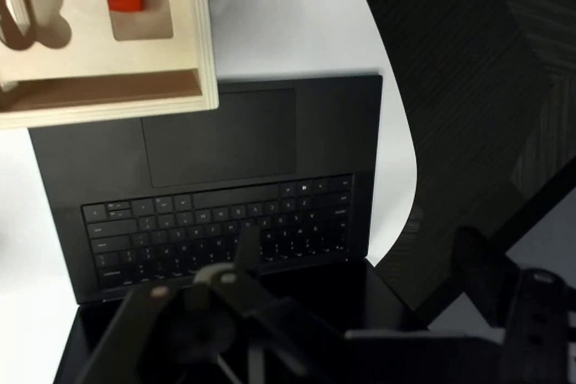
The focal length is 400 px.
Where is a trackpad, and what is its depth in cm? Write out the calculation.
Location: (230, 143)
Edge pixels: (145, 145), (295, 129)
Span in pixels = √((295 - 145)² + (145 - 129)²) = 151 px
Real span ≈ 15.2 cm
Depth = focal length × real span / span in pixels = 400 × 15.2 / 151 = 40.3 cm
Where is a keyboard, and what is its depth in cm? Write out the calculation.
Location: (159, 236)
Edge pixels: (91, 247), (350, 207)
Span in pixels = √((350 - 91)² + (247 - 207)²) = 262 px
Real span ≈ 29.0 cm
Depth = focal length × real span / span in pixels = 400 × 29.0 / 262 = 44.3 cm
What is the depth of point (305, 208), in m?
0.465
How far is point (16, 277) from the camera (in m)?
0.415
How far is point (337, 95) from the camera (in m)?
0.422
